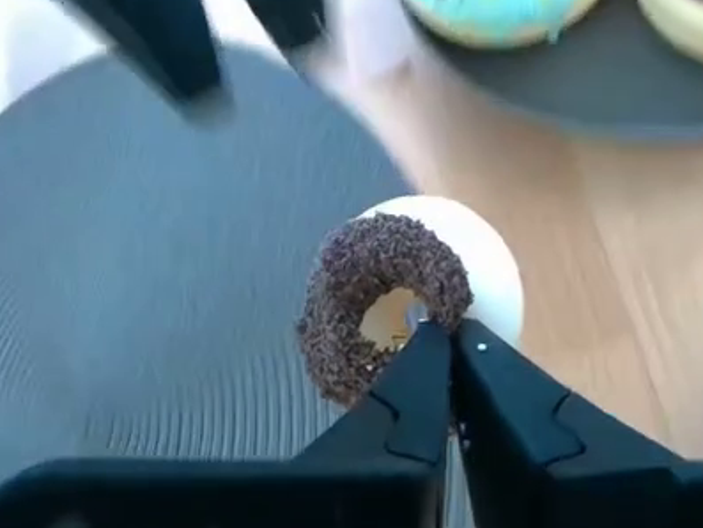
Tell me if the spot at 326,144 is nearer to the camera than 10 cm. no
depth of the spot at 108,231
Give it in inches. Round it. The spot at 108,231 is at a depth of 12 in.
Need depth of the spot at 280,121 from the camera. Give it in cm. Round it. The camera is separated from the spot at 280,121 by 26 cm.
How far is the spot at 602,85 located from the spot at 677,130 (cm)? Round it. The segment joining the spot at 602,85 and the spot at 677,130 has a length of 3 cm.
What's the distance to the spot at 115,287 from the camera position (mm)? The distance from the camera to the spot at 115,287 is 285 mm.
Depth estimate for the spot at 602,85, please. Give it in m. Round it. The spot at 602,85 sits 0.19 m from the camera.
